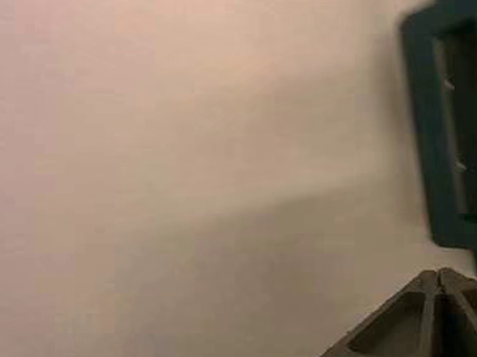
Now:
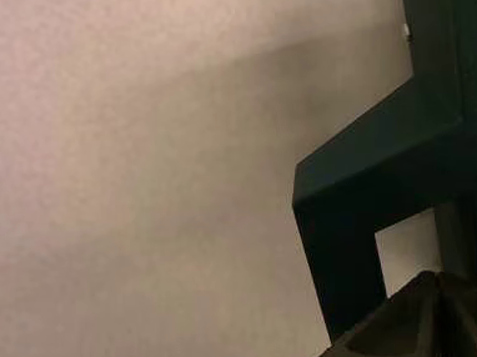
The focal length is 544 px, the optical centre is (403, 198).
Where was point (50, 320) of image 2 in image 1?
[220, 183]
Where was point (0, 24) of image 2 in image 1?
[242, 3]
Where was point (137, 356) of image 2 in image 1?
[267, 216]
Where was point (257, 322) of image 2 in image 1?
[345, 194]
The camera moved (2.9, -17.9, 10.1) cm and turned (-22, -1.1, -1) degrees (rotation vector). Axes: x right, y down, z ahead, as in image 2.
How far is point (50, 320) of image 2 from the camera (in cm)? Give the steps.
In image 1: (220, 183)
Lens distortion: small
Corrected for the turn = (220, 183) rotated by (22, 1.1, 1) degrees = (218, -42)
Shift in y = -42 - 320 = -362 px
Pixels from centre = -42 - 198 = -240 px
Depth = (focal length × move down - pixels from centre × move ahead) / shift = (544 × (-17.9) - (-240) × 10.1) / (-362) = (-9737.6 - (-2424)) / (-362) = -7313.6 / (-362) = 20.2 cm
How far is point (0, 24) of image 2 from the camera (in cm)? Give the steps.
In image 1: (242, 3)
Lens distortion: too large to triangulate
Estimated depth ≈ 15.4 cm
